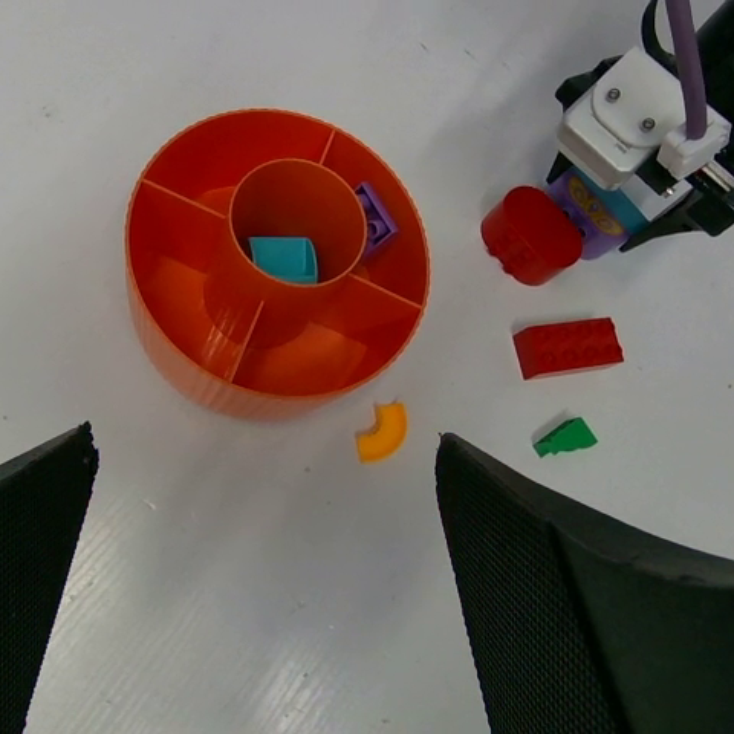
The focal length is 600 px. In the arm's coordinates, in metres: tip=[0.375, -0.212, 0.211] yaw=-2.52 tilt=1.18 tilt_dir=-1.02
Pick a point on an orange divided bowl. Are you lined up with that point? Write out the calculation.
Orange divided bowl: at (165, 308)
Going straight down, the gripper lands at: (222, 504)
Offset right in the image ≈ -0.037 m
Offset up in the image ≈ 0.104 m
Image right, in the arm's axes = (cos(yaw), sin(yaw)) = (cos(-2.52), sin(-2.52)) = (-0.813, -0.582)
Image up, in the arm's axes = (-sin(yaw), cos(yaw)) = (0.582, -0.813)
Move = offset right * image right + offset up * image up = -0.037 * (-0.813, -0.582) + 0.104 * (0.582, -0.813) = (0.091, -0.063) m
Goal = tip + move = (0.375, -0.212) + (0.091, -0.063) = (0.466, -0.275) m
Length of the move = sqrt(0.091^2 + (-0.063)^2) = 0.111 m
Lined up (within 0.02 m)? 0.111 >= 0.02, so no
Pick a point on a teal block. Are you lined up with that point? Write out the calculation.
Teal block: at (285, 257)
Going straight down, the gripper lands at: (222, 504)
Offset right in the image ≈ 0.022 m
Offset up in the image ≈ 0.113 m
Image right, in the arm's axes = (cos(yaw), sin(yaw)) = (cos(-2.52), sin(-2.52)) = (-0.813, -0.582)
Image up, in the arm's axes = (-sin(yaw), cos(yaw)) = (0.582, -0.813)
Move = offset right * image right + offset up * image up = 0.022 * (-0.813, -0.582) + 0.113 * (0.582, -0.813) = (0.048, -0.105) m
Goal = tip + move = (0.375, -0.212) + (0.048, -0.105) = (0.423, -0.317) m
Length of the move = sqrt(0.048^2 + (-0.105)^2) = 0.115 m
Lined up (within 0.02 m)? 0.115 >= 0.02, so no
